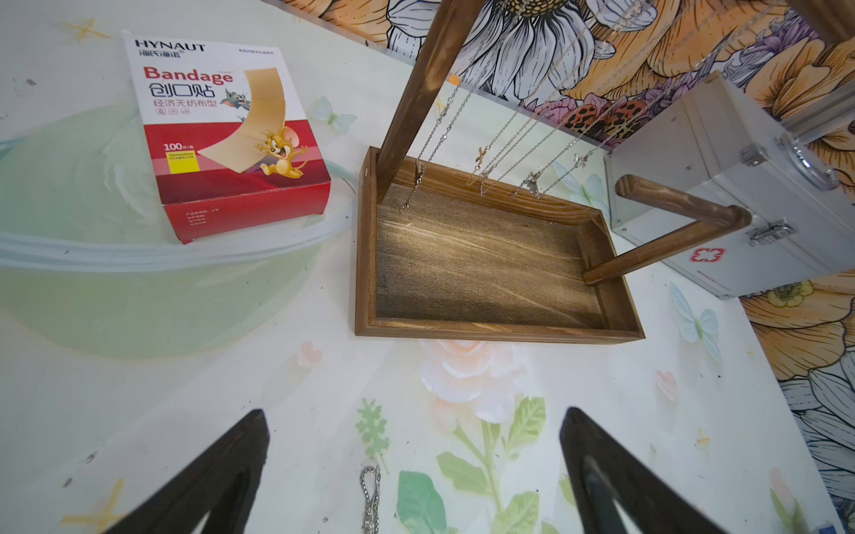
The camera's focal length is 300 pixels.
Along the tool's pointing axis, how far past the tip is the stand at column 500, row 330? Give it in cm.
13.1 cm.
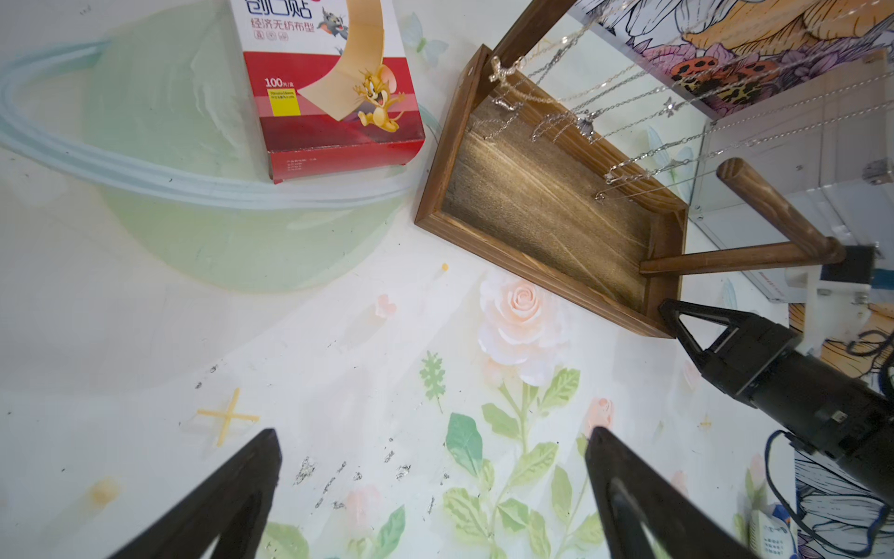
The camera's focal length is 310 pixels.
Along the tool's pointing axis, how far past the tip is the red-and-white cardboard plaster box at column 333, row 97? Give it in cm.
16.1 cm.
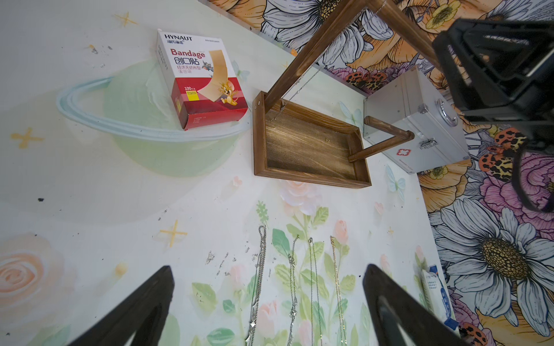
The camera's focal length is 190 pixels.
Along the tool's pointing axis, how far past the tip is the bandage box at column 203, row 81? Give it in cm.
26.5 cm.
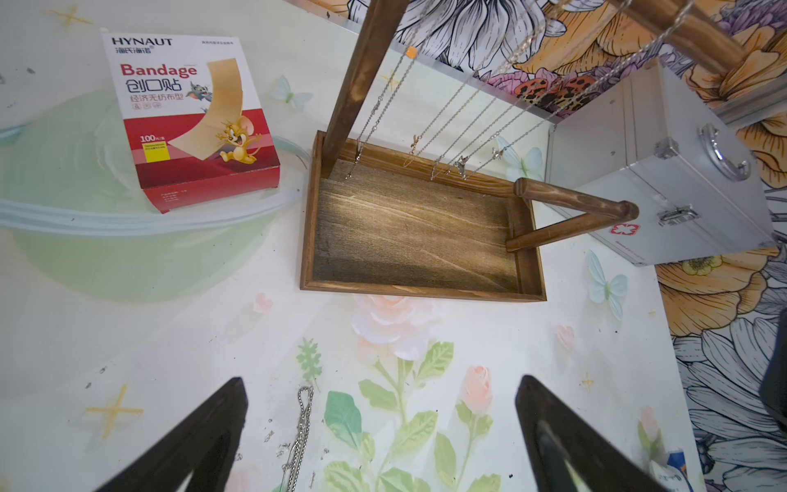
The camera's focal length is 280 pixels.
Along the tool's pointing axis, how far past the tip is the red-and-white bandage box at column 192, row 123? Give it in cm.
18.3 cm.
